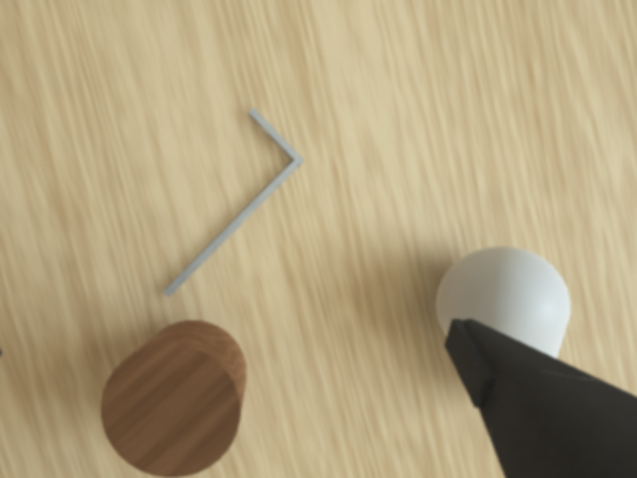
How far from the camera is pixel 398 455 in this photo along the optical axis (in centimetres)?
16.1

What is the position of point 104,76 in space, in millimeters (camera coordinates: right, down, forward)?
(-73, -55, 150)

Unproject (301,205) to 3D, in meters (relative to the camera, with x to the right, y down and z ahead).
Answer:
(-0.006, -0.011, 0.157)

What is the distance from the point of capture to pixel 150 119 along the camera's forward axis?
0.152m

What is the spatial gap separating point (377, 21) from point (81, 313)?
146 millimetres

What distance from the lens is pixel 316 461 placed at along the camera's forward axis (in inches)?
6.18

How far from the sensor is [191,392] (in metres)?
0.116

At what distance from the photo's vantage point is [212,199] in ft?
0.504

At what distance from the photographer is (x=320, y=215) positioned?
15.8cm

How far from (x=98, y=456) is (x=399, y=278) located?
13.0 cm

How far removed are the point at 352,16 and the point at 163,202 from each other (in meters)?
0.091

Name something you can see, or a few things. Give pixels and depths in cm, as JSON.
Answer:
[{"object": "cylinder", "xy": [177, 399], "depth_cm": 11.6}, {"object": "hex key", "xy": [249, 205], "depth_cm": 15.2}, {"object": "bulb", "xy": [506, 295], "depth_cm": 12.7}]

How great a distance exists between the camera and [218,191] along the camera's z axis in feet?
0.505

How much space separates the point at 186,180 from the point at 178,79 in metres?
0.034

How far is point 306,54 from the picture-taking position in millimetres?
158
